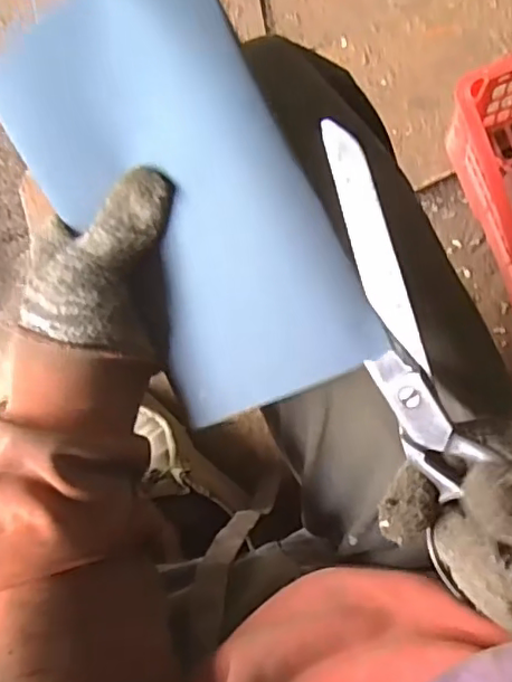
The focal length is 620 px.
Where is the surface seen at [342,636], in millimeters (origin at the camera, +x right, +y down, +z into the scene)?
(45, 152, 324)

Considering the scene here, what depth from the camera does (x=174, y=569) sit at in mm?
429

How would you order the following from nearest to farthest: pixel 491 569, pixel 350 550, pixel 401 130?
1. pixel 491 569
2. pixel 350 550
3. pixel 401 130

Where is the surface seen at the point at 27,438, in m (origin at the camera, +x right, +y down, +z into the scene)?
(-0.120, 0.051, 0.326)

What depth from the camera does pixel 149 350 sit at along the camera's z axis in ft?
1.201

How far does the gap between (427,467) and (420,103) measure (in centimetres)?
52.1

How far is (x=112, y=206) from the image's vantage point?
12.96 inches

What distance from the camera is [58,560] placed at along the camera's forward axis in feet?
1.031

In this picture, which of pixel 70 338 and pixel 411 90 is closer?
pixel 70 338

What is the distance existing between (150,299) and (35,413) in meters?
0.091

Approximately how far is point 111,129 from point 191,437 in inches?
16.90

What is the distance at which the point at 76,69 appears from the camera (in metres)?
0.321

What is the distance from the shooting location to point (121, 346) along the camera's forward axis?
344 mm

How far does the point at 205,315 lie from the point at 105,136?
109 millimetres

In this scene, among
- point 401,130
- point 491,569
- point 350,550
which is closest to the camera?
point 491,569

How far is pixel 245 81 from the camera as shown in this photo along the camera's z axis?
0.973ft

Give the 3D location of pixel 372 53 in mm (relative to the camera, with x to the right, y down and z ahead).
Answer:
(133, -330, 715)

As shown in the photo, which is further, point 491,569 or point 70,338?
point 70,338

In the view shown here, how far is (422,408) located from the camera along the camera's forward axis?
0.964 feet

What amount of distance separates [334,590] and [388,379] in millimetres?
121

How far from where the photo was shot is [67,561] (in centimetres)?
31.5

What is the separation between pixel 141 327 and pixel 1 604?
0.523 ft

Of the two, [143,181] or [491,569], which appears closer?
[491,569]
